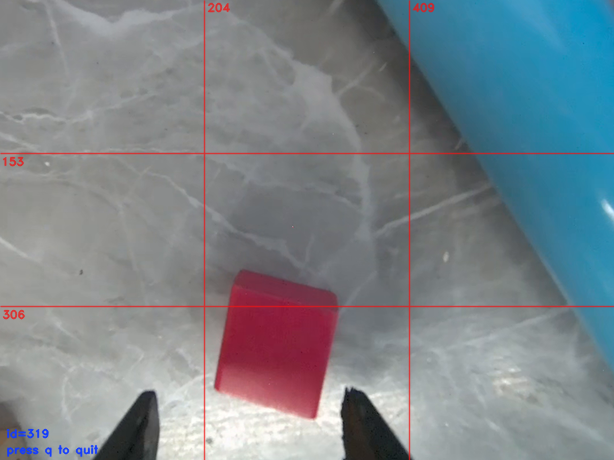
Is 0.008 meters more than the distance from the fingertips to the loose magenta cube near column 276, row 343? No
